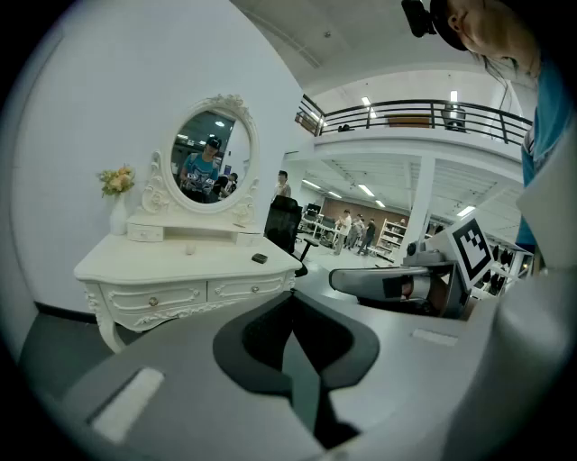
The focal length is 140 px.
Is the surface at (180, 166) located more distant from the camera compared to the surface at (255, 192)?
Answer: no
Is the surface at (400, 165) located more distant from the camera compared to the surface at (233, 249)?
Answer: yes
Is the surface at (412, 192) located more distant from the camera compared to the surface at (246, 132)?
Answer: yes
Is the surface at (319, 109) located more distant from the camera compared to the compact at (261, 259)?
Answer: yes
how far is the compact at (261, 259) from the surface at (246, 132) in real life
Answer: 30.5 inches
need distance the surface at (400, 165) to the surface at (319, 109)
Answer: 96.5 inches
